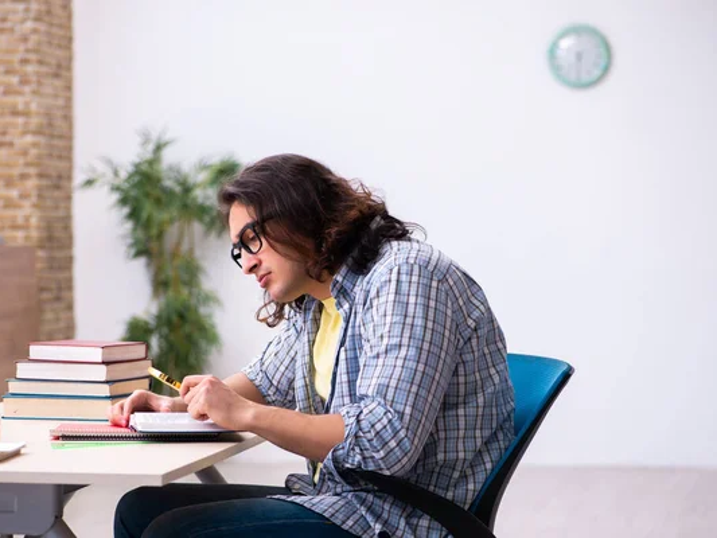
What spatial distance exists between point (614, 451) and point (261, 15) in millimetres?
3135

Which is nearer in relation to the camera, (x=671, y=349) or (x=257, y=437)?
(x=257, y=437)

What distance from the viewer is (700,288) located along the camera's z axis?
20.0ft

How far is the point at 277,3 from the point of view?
6375 mm

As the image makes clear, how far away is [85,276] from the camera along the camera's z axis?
6550mm

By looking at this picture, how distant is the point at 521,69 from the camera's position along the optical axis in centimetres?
618

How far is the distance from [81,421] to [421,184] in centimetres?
395

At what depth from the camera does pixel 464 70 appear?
6.22m

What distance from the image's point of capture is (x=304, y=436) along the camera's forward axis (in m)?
2.04

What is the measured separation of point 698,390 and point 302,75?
2799 mm

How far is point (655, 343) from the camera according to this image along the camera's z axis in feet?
20.1

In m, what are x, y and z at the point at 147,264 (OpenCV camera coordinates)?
(-1.21, -0.03, 6.43)

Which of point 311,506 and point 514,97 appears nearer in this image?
point 311,506

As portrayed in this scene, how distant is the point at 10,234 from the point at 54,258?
0.96 feet

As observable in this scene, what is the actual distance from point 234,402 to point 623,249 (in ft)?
14.4

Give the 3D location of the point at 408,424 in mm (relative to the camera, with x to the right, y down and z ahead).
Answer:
(87, 273, 1971)

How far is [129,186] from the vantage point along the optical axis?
242 inches

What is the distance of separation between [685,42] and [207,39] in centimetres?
266

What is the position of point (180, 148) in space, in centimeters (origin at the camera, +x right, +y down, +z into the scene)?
(-102, -69, 646)

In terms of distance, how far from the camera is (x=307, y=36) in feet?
20.9

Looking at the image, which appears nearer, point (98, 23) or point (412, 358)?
point (412, 358)
